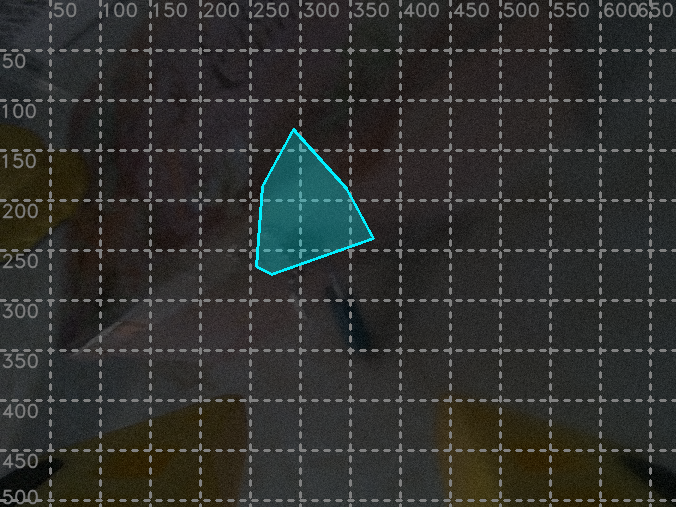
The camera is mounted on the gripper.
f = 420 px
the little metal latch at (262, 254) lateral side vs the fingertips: left
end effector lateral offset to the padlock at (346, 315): right: 3 mm
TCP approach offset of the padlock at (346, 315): 76 mm
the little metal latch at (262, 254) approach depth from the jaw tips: 70 mm
